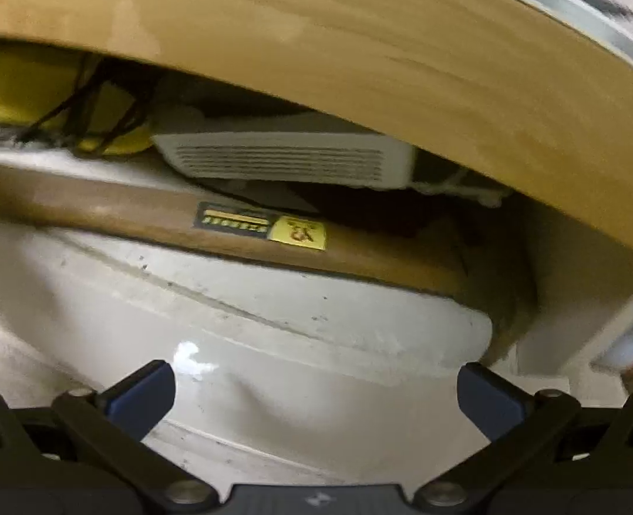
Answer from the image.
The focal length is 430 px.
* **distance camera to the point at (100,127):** 23.2 cm.
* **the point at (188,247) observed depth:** 21.7 cm.
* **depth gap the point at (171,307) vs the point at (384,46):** 10.3 cm.
